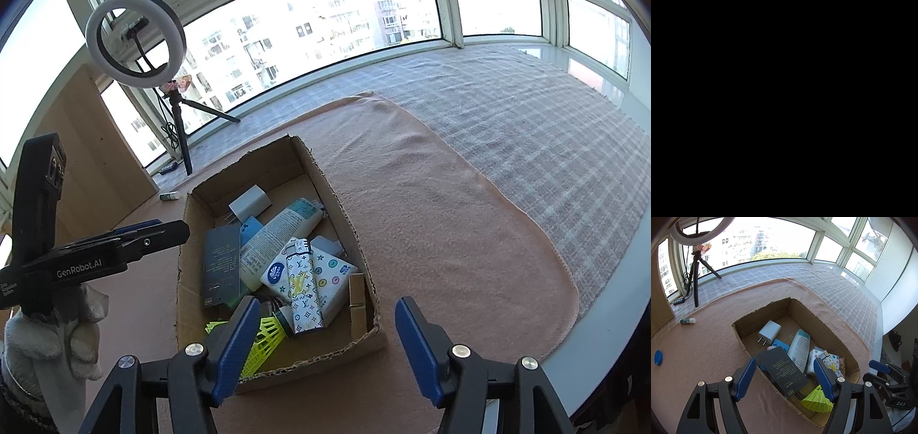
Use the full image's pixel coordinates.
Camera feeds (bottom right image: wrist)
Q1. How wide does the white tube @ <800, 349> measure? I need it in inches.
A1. 1.8in

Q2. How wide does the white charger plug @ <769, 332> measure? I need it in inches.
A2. 1.5in

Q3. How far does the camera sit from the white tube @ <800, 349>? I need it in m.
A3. 0.218m

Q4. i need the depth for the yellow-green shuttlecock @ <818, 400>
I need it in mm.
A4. 136mm

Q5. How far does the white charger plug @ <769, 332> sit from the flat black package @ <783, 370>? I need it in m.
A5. 0.089m

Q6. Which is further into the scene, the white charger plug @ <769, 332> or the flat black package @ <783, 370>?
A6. the white charger plug

